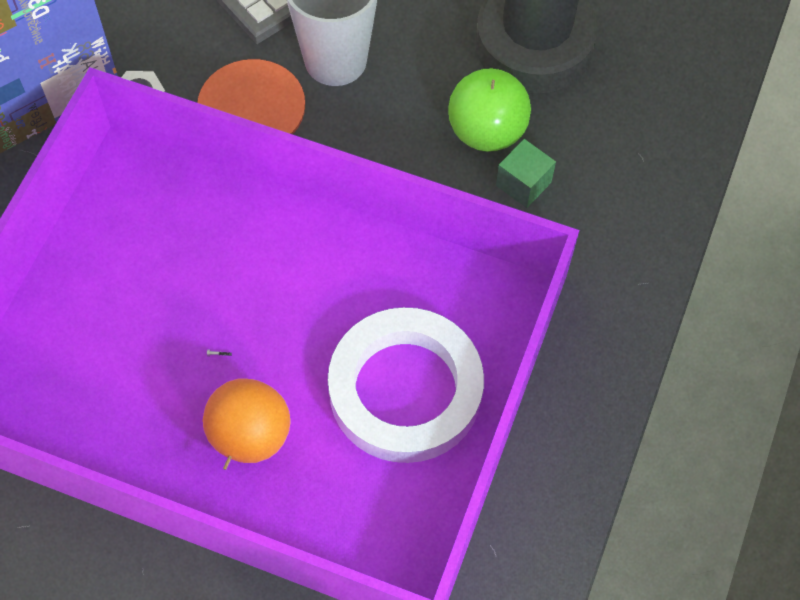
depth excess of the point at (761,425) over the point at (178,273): 0.726 meters
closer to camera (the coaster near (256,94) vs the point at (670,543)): the coaster near (256,94)
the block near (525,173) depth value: 1.036 meters
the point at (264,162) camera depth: 1.040 meters
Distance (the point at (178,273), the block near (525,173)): 0.284 meters
